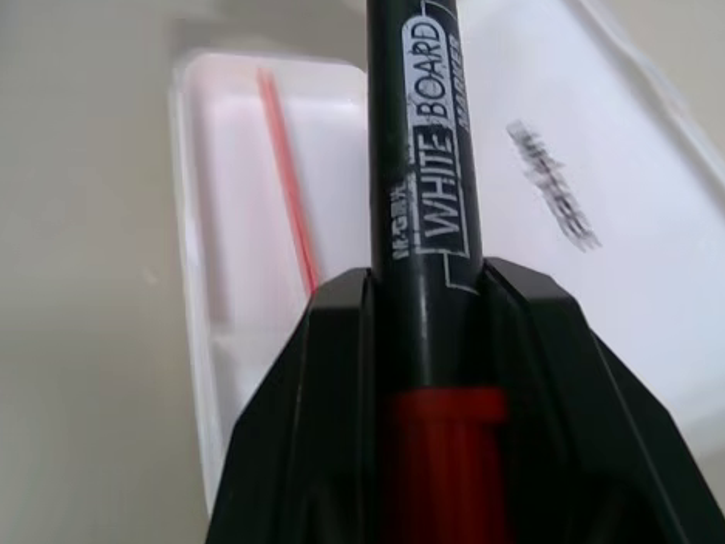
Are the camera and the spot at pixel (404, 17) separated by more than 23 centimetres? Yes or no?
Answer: No.
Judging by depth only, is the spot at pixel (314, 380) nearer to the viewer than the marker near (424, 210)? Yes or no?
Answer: Yes.
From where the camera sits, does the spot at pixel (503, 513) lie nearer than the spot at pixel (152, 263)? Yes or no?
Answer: Yes.
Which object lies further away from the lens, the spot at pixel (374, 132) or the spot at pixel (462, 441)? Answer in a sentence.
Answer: Checking the spot at pixel (374, 132) against the spot at pixel (462, 441), the farther from the camera turns out to be the spot at pixel (374, 132).
